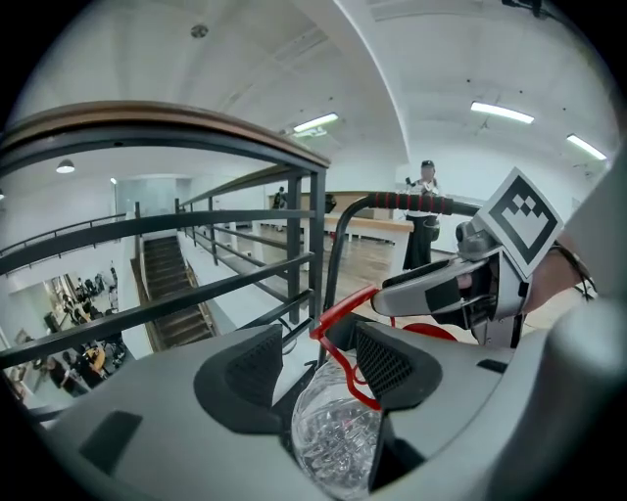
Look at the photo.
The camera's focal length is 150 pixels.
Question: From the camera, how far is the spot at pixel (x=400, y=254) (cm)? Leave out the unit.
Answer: 63.1

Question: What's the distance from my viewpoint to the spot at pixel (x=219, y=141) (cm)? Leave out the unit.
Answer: 25.2

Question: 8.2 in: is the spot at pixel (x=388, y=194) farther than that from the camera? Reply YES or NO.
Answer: YES

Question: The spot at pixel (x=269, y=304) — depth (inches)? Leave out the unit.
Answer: 44.6

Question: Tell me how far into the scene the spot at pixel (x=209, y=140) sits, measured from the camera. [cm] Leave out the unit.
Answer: 23.3

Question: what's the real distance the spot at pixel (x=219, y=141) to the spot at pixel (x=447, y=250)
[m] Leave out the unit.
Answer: 4.366

